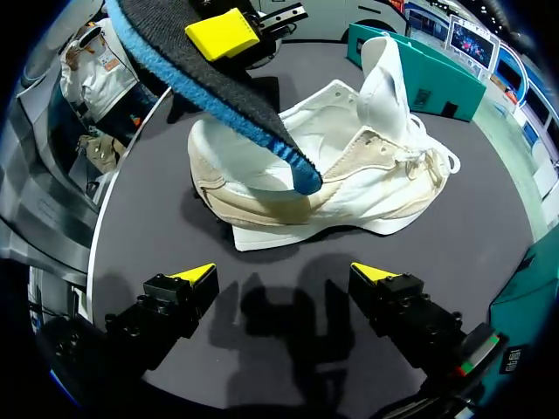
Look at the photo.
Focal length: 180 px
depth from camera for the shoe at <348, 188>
About 4.5 in.
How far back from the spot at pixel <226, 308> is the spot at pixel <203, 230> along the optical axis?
Looks like 1.8 in.
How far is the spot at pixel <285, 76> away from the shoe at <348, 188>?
Approximately 15.9 in.
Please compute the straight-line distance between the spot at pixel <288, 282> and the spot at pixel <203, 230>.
Looks like 4.4 in.
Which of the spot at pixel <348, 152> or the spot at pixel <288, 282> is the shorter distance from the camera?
That's the spot at pixel <348, 152>.
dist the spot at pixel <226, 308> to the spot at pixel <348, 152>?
approx 6.7 in
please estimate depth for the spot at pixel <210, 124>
Estimated at 4.1 in.
